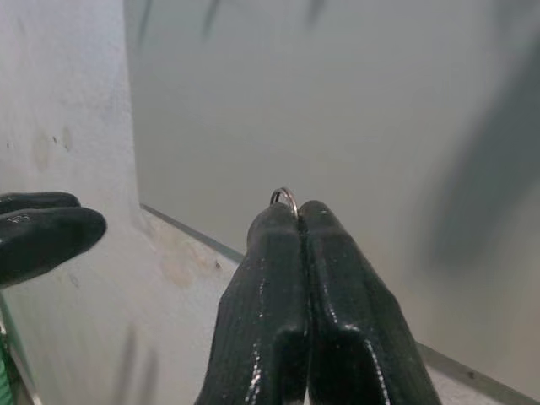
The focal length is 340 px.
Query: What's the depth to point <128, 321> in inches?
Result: 12.0 inches
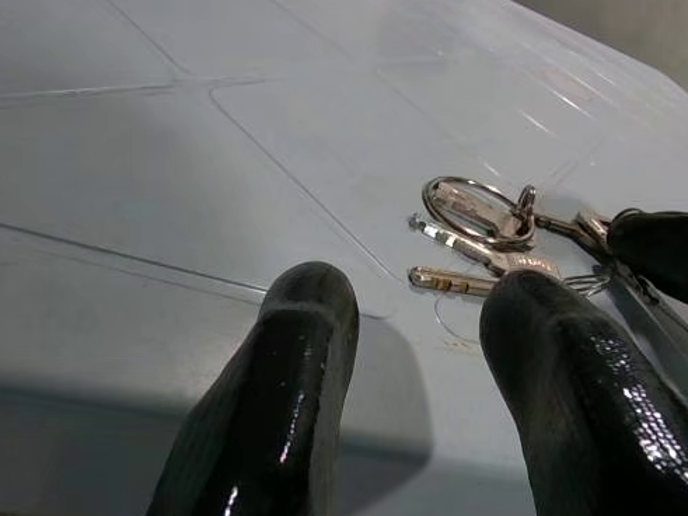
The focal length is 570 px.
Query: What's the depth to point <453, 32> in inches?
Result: 17.8 inches
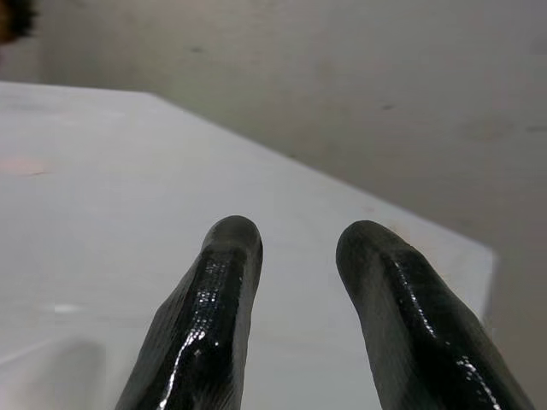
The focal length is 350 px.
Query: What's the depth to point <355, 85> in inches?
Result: 29.8 inches
